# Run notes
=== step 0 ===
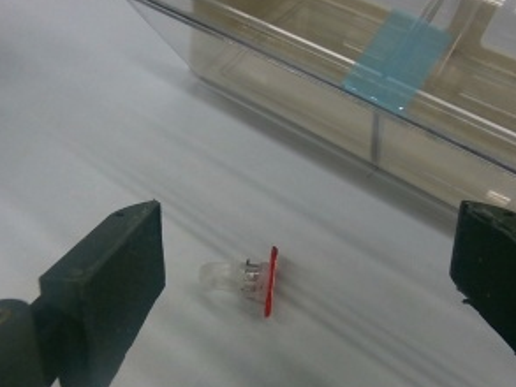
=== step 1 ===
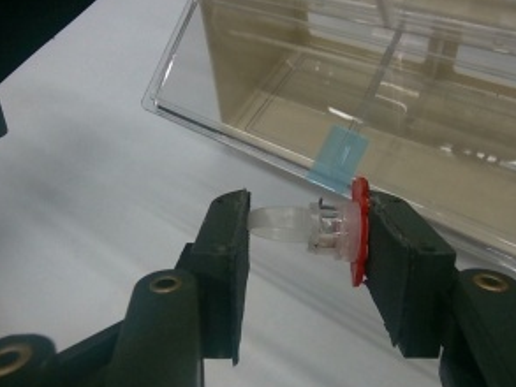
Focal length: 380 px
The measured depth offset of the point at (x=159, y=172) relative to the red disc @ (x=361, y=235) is 23.1 cm.
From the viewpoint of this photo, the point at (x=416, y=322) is 7.4 cm away.
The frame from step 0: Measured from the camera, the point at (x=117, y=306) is 7.3 cm away.
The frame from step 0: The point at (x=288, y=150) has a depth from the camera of 21.6 cm.
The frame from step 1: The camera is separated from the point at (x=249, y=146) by 21.8 cm.
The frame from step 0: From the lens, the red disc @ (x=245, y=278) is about 17.0 cm away.
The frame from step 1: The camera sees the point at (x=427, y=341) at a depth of 7.5 cm.
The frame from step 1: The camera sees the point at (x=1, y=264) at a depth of 31.0 cm.
